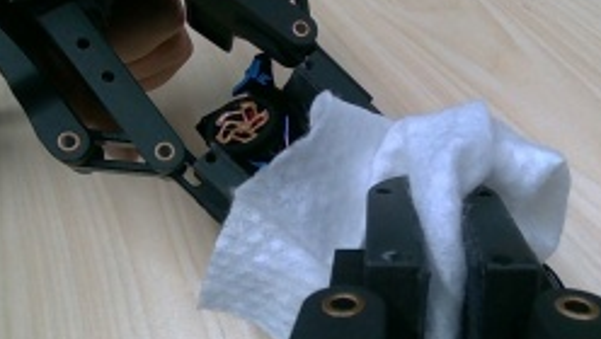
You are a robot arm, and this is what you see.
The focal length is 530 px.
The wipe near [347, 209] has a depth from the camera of 11.1 cm.
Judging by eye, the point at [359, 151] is 11.2 cm from the camera.
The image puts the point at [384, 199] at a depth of 9.1 cm.
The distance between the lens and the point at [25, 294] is 22.3 cm.
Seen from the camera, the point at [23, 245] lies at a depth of 24.0 cm.
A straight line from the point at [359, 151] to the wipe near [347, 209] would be 1.3 cm long.
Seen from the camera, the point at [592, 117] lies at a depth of 20.4 cm.
